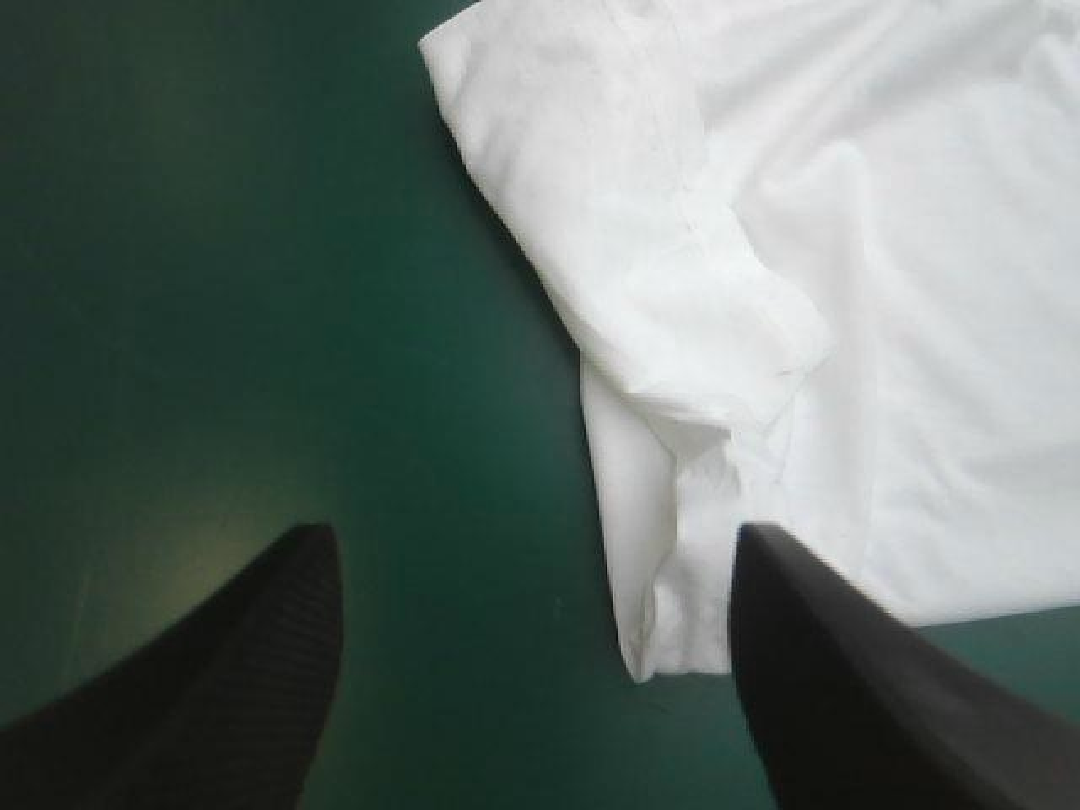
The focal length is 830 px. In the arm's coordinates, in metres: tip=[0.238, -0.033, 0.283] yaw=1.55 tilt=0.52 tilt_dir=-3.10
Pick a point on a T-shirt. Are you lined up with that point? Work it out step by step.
T-shirt: pixel (793, 215)
Going straight down, the gripper lands at: (558, 528)
Error right in the picture ≈ 0.098 m
Error up in the picture ≈ 0.120 m
Picture right, in the arm's axes = (cos(yaw), sin(yaw)) = (cos(1.55), sin(1.55)) = (0.021, 1.000)
Picture up, in the arm's axes = (-sin(yaw), cos(yaw)) = (-1.000, 0.021)
Move = error right * picture right + error up * picture up = 0.098 * (0.021, 1.000) + 0.120 * (-1.000, 0.021) = (-0.118, 0.101) m
New position = tip + move = (0.238, -0.033) + (-0.118, 0.101) = (0.120, 0.068) m
Distance to move = sqrt((-0.118)^2 + 0.101^2) = 0.155 m
Lined up (within 0.02 m)? 0.155 >= 0.02, so no
